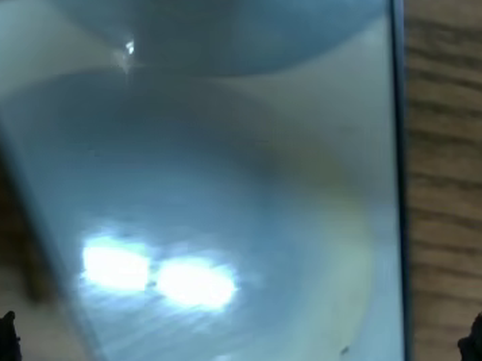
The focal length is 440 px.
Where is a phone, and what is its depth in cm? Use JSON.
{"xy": [181, 73], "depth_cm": 8.3}
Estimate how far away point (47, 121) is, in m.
0.085
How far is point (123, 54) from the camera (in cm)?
8.1
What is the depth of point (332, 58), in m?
0.083
